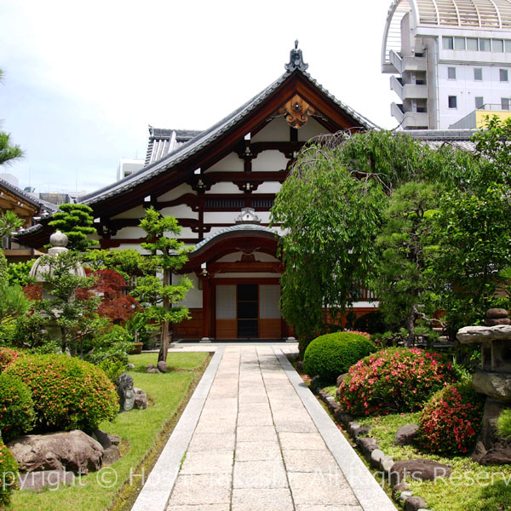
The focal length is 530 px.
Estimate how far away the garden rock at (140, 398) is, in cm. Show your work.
Endpoints: (140, 388), (140, 409)
Actual span ~ 33.4 cm
Apparent span = 409 - 388 = 21 px
Distance = focal length * actual span / apparent span = 530 * 33.4 / 21 = 843.0 cm
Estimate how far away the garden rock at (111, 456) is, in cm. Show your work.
Endpoints: (111, 445), (111, 464)
Actual span ~ 22.0 cm
Apparent span = 464 - 445 = 19 px
Distance = focal length * actual span / apparent span = 530 * 22.0 / 19 = 613.7 cm
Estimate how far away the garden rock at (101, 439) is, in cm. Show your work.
Endpoints: (93, 429), (110, 446)
Actual span ~ 29.1 cm
Apparent span = sqrt((110 - 93)**2 + (446 - 429)**2) = 24 px
Distance = focal length * actual span / apparent span = 530 * 29.1 / 24 = 642.6 cm
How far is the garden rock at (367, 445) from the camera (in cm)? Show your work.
Endpoints: (357, 445), (378, 445)
Actual span ~ 25.1 cm
Apparent span = 378 - 357 = 21 px
Distance = focal length * actual span / apparent span = 530 * 25.1 / 21 = 633.5 cm
